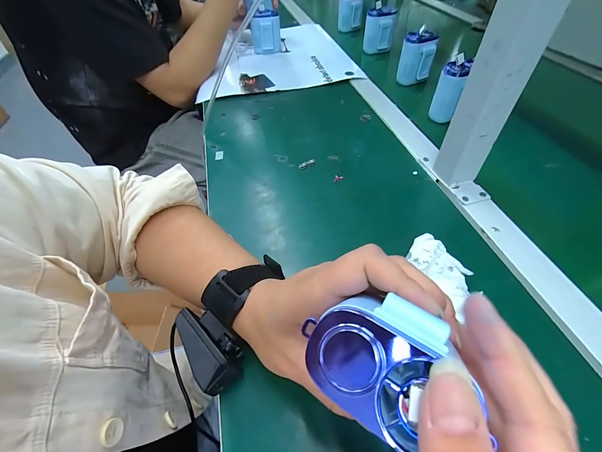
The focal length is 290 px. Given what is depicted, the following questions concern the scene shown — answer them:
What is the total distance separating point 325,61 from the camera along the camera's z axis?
635 mm

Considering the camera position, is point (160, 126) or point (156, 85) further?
point (160, 126)

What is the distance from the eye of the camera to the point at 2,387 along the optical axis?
0.149 m

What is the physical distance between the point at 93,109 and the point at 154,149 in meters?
0.145

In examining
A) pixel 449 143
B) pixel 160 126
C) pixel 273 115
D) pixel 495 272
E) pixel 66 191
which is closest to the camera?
pixel 66 191

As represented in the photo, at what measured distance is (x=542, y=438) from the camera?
92mm

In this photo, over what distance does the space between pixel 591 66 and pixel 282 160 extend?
707 mm

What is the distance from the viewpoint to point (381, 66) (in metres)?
0.715

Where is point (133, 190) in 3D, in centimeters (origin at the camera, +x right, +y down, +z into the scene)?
(-17.0, -3.7, 29.3)

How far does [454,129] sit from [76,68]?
2.363ft

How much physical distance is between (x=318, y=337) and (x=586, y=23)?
0.839 meters

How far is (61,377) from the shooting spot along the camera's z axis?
0.170 metres

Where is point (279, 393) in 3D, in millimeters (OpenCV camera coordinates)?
(-17, 137, 236)

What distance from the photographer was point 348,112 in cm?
50.4

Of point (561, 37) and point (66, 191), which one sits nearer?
point (66, 191)

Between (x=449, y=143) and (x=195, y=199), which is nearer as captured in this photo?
(x=195, y=199)

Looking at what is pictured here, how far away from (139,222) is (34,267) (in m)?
0.085

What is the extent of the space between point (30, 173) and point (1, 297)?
4.37 inches

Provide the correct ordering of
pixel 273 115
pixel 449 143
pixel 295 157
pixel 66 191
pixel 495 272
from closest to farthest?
1. pixel 66 191
2. pixel 495 272
3. pixel 449 143
4. pixel 295 157
5. pixel 273 115

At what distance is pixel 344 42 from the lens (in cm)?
82.4

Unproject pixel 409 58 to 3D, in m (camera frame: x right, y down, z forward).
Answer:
(0.203, -0.311, 0.533)

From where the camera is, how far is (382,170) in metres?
0.402

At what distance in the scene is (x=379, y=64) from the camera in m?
0.712
